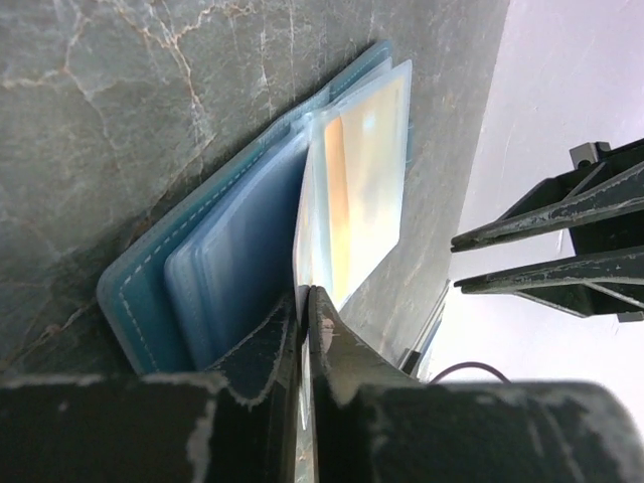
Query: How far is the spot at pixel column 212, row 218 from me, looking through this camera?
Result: 10 cm
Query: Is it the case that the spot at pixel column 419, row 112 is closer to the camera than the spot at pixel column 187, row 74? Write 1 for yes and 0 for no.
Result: 0
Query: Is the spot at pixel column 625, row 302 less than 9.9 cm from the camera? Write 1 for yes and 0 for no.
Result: 0
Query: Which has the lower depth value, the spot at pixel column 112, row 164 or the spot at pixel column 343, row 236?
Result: The spot at pixel column 112, row 164
